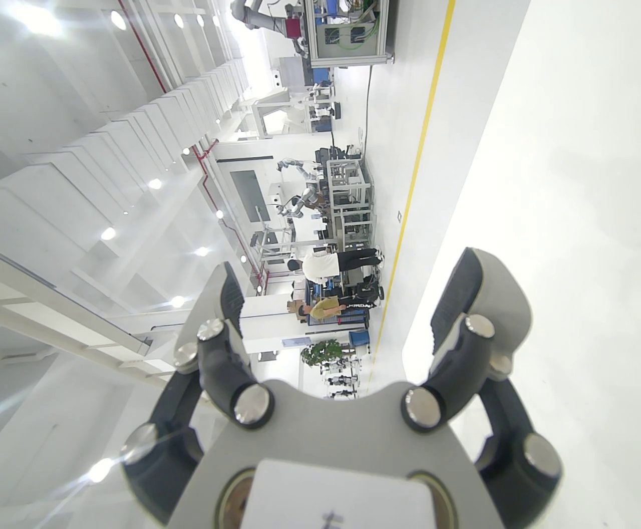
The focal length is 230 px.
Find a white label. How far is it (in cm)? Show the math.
Location: (290, 495)
Edge pixels: (250, 494), (430, 494)
Apparent span = 430 - 250 = 180 px
Real span ≈ 3.5 cm
Depth = focal length × real span / apparent span = 230 × 3.5 / 180 = 4.5 cm
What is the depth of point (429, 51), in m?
1.737
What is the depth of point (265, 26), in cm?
261.1
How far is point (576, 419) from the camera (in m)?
0.217
